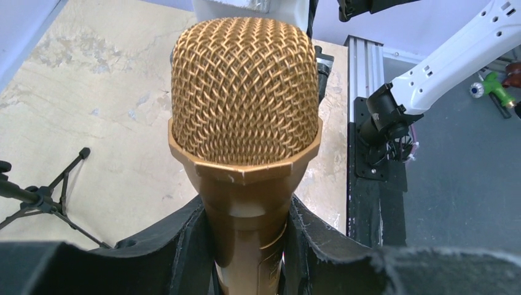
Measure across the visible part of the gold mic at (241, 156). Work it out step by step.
Real size ≈ 4.2 cm
Edge pixels: (174, 156), (314, 156)
Size in pixels = 314 - 174 = 140 px
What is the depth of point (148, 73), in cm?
57.6
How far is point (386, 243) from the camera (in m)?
0.486
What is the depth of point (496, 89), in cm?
65.4
